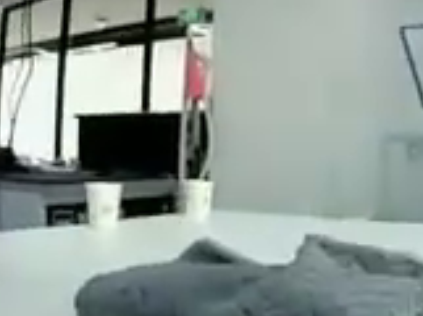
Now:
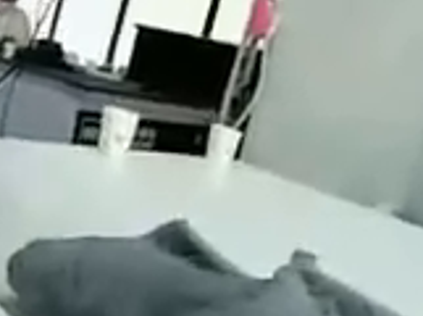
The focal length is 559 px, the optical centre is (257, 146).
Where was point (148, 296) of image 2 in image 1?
[204, 287]
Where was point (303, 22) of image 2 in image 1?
[236, 73]
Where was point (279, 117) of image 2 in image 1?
[237, 167]
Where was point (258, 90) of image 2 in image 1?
[210, 148]
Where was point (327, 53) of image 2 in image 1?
[266, 97]
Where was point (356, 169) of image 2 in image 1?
[321, 198]
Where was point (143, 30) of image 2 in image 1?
[84, 119]
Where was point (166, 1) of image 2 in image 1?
[99, 86]
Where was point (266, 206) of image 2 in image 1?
[256, 235]
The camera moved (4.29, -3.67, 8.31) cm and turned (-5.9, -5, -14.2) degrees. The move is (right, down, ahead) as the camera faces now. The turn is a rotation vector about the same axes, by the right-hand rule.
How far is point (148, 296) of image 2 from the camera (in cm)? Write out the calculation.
Same point in image 1: (204, 287)
Lens distortion: too large to triangulate
Depth ~ 31.6 cm
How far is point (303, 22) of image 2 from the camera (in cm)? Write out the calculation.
Same point in image 1: (236, 73)
Lens distortion: small
Without the rotation = (236, 73) rotated by (5.9, 5, 14.2) degrees = (311, 17)
Disparity in x = 311 - 303 = 8 px, too small to triangulate
Depth ~ 294.0 cm
